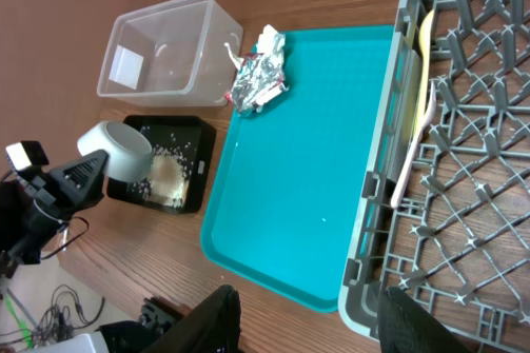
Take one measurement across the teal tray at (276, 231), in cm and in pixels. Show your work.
Physical size ≈ 41.5 cm
Opposite edges: (265, 287), (319, 30)
Apparent size = √((319 - 265)² + (287 - 30)²) = 263 px
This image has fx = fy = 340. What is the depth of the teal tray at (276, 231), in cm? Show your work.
Depth = focal length · physical size / apparent size = 340 · 41.5 / 263 = 53.7 cm
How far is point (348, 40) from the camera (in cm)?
53.1
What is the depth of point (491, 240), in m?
0.38
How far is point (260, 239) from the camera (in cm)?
55.2
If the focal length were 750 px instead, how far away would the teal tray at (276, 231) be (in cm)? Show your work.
Depth = focal length · physical size / apparent size = 750 · 41.5 / 263 = 118.3 cm
